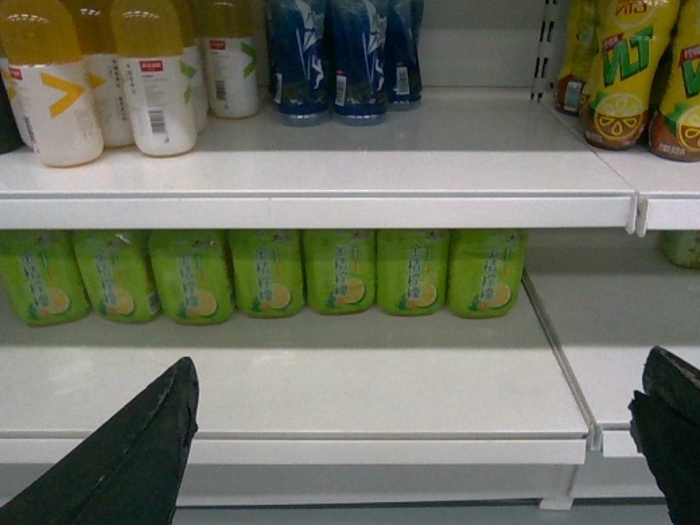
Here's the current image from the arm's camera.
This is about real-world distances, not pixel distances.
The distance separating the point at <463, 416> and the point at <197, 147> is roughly 16.9 inches.
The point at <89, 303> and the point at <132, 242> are 5.7 inches apart.
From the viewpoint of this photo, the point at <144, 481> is 3.2 inches away.
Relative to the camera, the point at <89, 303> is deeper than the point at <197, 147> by 6.4 inches.
